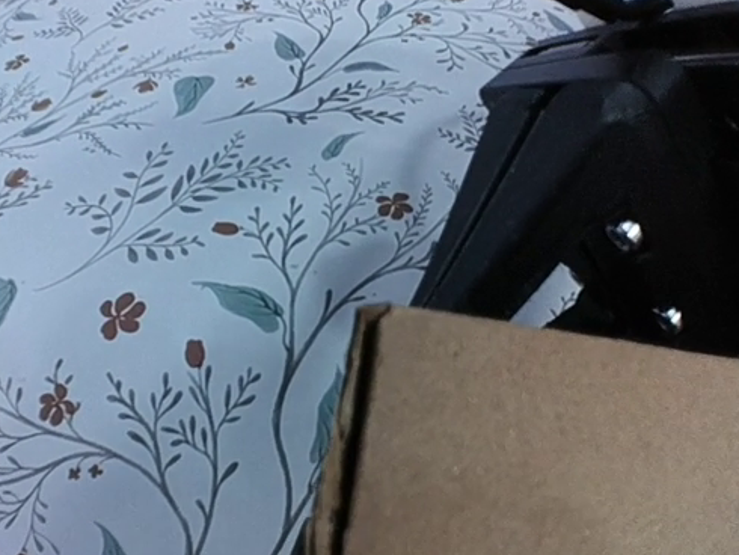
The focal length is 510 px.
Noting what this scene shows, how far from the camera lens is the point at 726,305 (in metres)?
0.074

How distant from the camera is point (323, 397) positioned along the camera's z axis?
0.145m

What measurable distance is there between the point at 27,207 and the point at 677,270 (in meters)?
0.212

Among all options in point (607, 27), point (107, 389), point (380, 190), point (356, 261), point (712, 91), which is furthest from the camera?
point (380, 190)

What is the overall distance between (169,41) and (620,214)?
0.259 m

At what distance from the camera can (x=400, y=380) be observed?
52mm

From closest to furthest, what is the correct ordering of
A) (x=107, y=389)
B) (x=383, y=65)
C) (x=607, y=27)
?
(x=607, y=27) → (x=107, y=389) → (x=383, y=65)

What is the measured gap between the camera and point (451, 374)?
0.053 meters

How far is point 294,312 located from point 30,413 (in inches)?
3.53

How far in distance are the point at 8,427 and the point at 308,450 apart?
0.092 meters

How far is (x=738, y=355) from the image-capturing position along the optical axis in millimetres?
76

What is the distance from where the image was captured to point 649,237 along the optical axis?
2.80 inches

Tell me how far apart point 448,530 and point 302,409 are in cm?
10.5

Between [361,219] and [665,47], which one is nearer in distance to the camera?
[665,47]

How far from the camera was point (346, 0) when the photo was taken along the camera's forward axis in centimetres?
29.1

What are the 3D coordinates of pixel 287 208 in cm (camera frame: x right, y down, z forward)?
(-3.0, -2.5, 18.5)

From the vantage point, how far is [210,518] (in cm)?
12.1

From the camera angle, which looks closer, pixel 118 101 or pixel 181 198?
pixel 181 198

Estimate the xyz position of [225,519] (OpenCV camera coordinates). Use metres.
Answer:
(-0.037, 0.064, 0.121)

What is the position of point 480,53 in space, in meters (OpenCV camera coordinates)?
(0.064, -0.126, 0.268)

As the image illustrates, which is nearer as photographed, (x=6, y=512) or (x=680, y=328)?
(x=680, y=328)

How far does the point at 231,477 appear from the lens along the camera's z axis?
12.8cm

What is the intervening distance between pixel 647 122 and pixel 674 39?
29 millimetres
